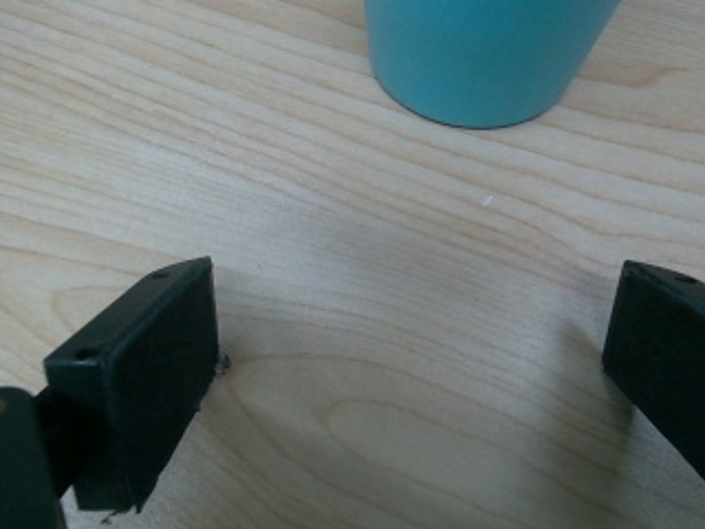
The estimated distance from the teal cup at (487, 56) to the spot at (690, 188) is 6.3 cm.
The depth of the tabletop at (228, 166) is 12.5 cm.
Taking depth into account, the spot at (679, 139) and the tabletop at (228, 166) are 12.0 cm apart.
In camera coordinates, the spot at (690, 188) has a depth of 11.8 cm.
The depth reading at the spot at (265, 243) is 11.4 cm.
